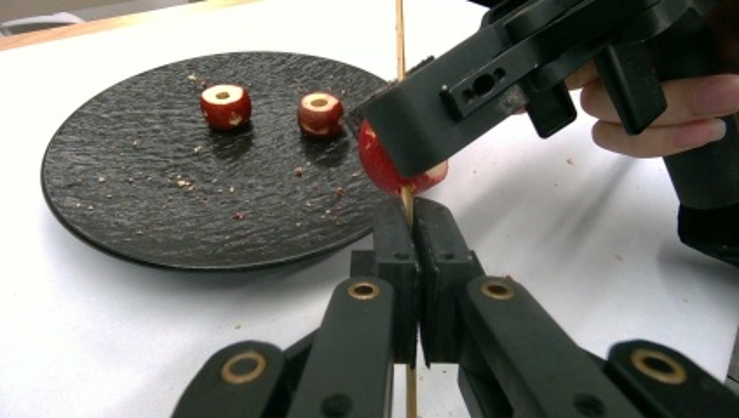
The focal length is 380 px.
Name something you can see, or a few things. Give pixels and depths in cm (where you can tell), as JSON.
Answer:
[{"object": "black slate plate", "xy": [175, 175], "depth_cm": 20.5}, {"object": "thin wooden skewer", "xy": [401, 33]}]

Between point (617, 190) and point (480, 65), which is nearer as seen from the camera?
point (480, 65)

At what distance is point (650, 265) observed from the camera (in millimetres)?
199

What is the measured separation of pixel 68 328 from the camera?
153 mm

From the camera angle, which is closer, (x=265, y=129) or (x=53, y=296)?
(x=53, y=296)

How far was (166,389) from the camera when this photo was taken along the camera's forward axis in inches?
5.53

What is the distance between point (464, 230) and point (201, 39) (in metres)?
0.31

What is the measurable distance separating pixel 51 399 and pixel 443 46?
0.39 meters

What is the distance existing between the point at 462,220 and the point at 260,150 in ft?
0.42

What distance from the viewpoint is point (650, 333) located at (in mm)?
170

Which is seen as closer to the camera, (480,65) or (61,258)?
(480,65)

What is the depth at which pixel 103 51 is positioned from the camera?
32.1cm

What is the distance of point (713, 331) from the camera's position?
0.17m

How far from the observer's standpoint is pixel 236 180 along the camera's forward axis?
0.682ft

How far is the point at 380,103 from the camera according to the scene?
0.329 ft

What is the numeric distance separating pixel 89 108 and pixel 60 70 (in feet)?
0.38

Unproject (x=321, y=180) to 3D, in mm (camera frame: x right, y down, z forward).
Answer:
(-27, -16, 212)

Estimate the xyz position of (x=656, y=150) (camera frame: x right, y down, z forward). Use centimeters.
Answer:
(11.6, -2.4, 15.2)
